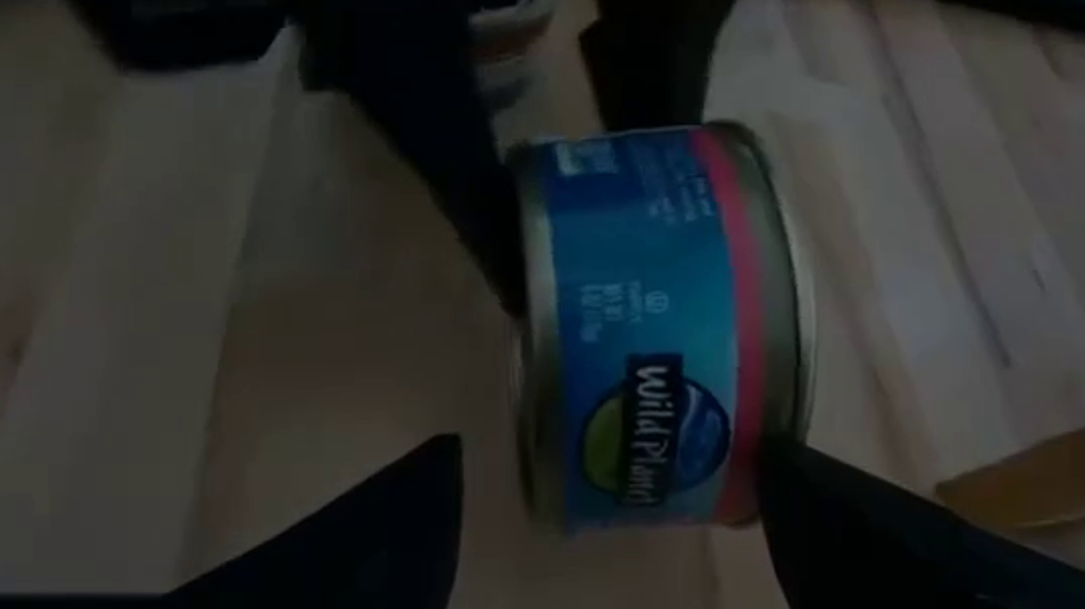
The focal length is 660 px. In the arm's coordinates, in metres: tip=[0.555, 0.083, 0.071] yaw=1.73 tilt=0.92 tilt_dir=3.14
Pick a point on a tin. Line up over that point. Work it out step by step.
Tin: at (660, 325)
Spot straight below the gripper: (618, 457)
Offset right in the picture ≈ 0.002 m
Offset up in the picture ≈ 0.015 m
Picture right, in the arm's axes = (cos(yaw), sin(yaw)) = (cos(1.73), sin(1.73)) = (-0.159, 0.987)
Picture up, in the arm's axes = (-sin(yaw), cos(yaw)) = (-0.987, -0.159)
Move = offset right × picture right + offset up × picture up = 0.002 × (-0.159, 0.987) + 0.015 × (-0.987, -0.159) = (-0.015, 0.000) m
New position = tip + move = (0.555, 0.083) + (-0.015, 0.000) = (0.540, 0.083) m
Length of the move = √((-0.015)² + 0.000²) = 0.015 m
Already lined up (within 0.02 m)? 0.015 < 0.02, so yes
